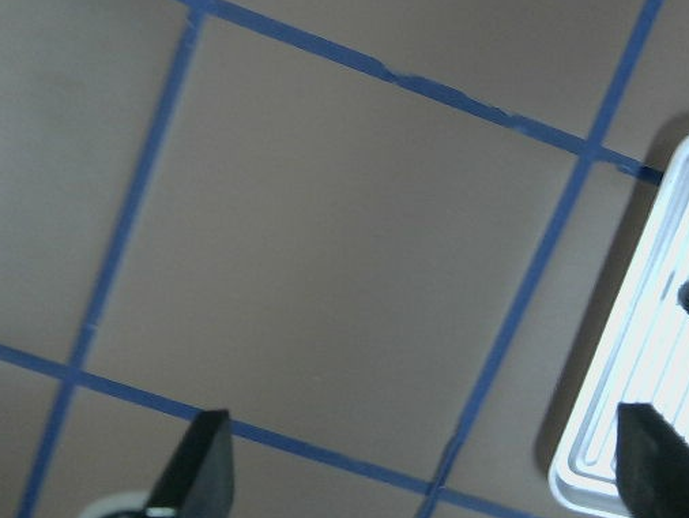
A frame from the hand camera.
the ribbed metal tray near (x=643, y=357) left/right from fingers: right: 15.6 centimeters
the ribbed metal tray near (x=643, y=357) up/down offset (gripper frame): down: 6.9 centimeters
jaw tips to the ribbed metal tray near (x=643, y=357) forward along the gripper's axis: 23.3 centimeters
